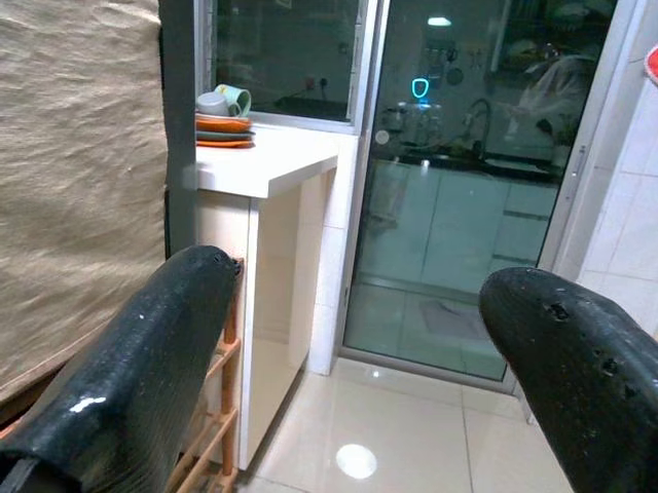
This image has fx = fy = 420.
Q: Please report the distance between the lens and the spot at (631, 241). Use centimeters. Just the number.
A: 97.9
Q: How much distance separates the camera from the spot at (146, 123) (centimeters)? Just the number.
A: 45.4
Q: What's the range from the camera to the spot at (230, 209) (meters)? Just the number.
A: 0.741
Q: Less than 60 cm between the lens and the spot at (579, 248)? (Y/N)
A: N
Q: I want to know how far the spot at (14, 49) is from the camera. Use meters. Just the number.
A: 0.311
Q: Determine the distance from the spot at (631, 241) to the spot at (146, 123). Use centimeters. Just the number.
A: 105.7
